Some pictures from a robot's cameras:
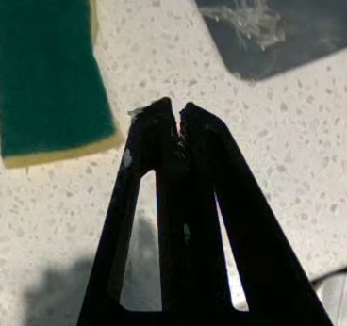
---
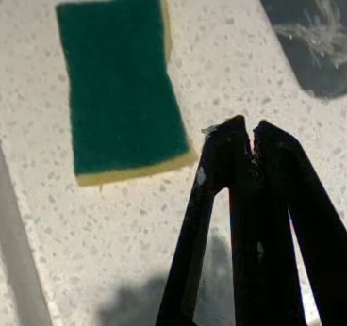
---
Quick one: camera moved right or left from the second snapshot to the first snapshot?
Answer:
Right
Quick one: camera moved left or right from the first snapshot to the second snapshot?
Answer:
Left
